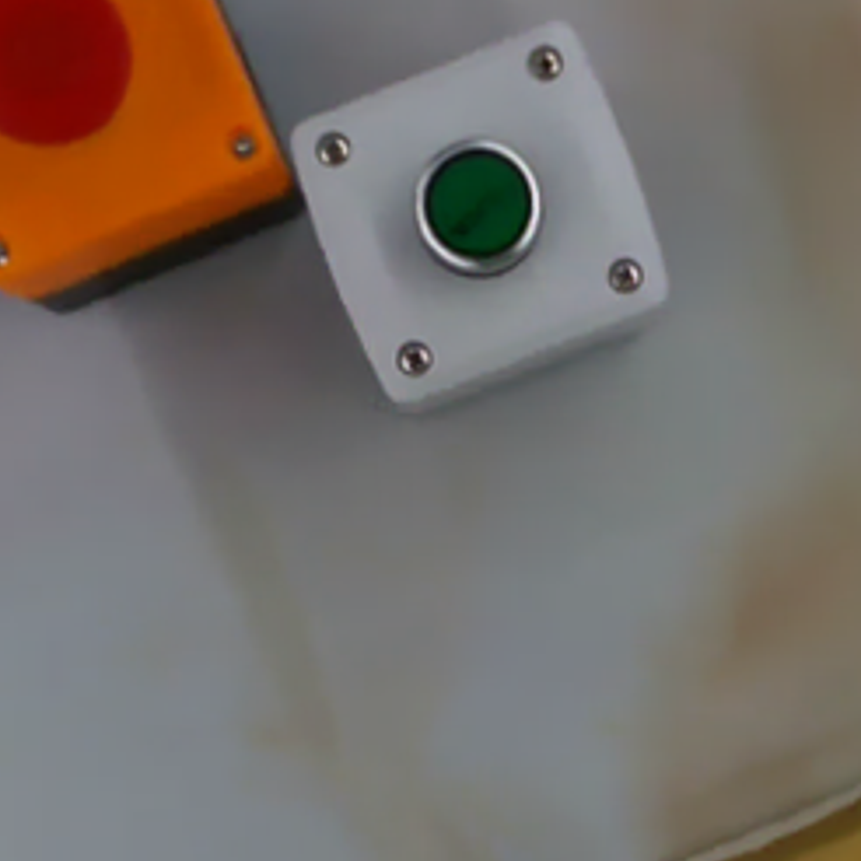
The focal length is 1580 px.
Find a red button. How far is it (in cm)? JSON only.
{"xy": [47, 57], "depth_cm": 35.8}
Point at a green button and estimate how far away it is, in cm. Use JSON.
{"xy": [481, 194], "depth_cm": 35.7}
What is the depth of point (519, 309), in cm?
36.9
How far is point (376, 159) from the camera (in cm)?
36.8
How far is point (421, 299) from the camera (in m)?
0.369
